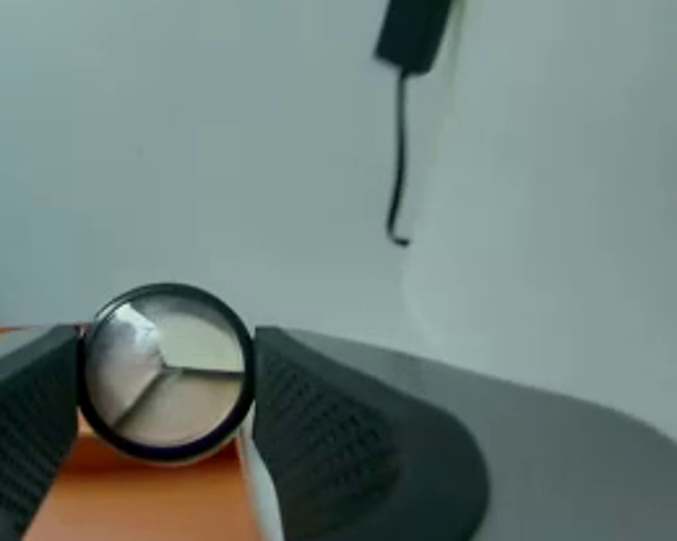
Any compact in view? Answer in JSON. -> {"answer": true}
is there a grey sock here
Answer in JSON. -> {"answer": false}
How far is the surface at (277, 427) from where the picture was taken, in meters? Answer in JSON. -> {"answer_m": 0.113}
